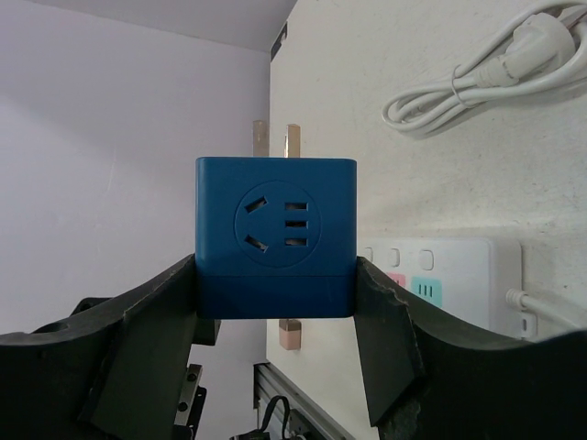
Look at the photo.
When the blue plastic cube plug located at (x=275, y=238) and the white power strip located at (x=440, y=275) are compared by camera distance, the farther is the white power strip.
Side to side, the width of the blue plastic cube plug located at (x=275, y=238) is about 57 mm.
